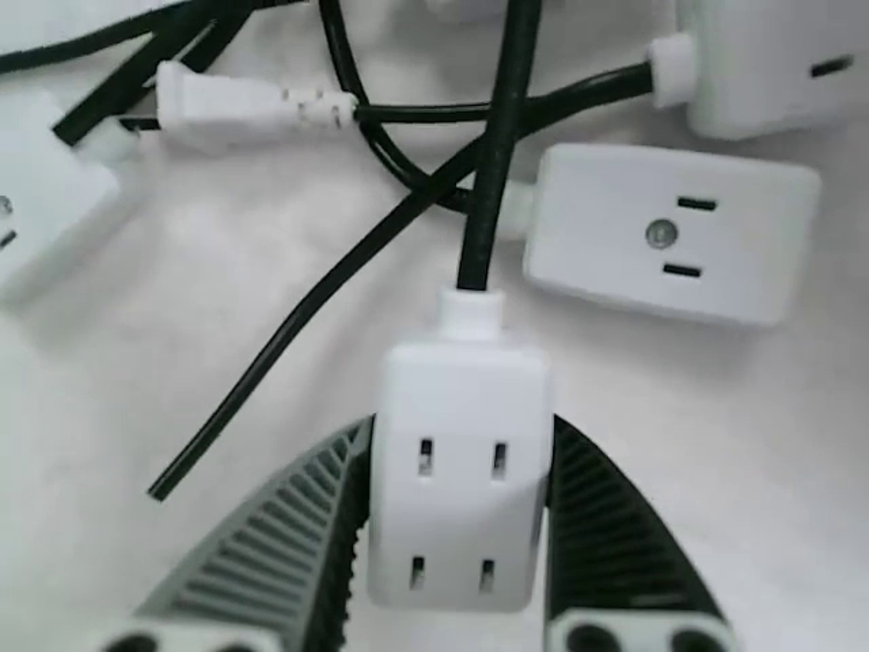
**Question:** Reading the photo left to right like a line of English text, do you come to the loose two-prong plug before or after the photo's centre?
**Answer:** Before.

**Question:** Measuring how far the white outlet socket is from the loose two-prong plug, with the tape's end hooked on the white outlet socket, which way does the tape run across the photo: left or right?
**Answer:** Left.

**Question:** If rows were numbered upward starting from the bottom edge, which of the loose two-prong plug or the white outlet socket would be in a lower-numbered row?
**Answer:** The white outlet socket.

